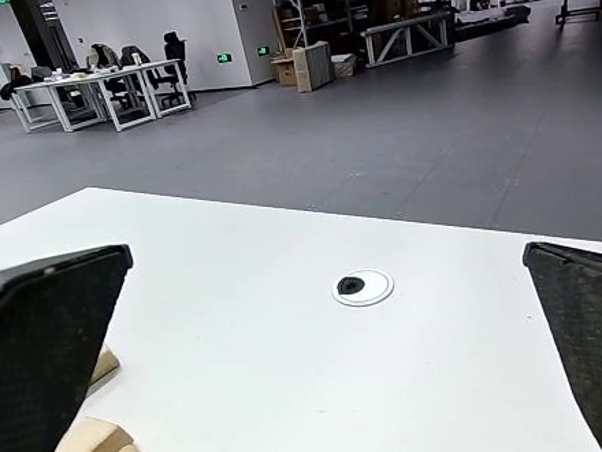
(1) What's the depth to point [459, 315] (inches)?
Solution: Point [459, 315] appears at a camera distance of 13 inches.
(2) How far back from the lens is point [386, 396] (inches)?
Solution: Point [386, 396] has a depth from the camera of 11 inches.
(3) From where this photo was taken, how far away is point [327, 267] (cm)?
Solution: From the lens, point [327, 267] is about 43 centimeters away.
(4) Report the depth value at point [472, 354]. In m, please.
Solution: Measured from the camera, point [472, 354] is 0.29 meters away.
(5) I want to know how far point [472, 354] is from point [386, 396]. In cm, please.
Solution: The distance separating point [472, 354] and point [386, 396] is roughly 7 centimeters.
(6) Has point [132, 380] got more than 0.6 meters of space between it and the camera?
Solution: Nope.
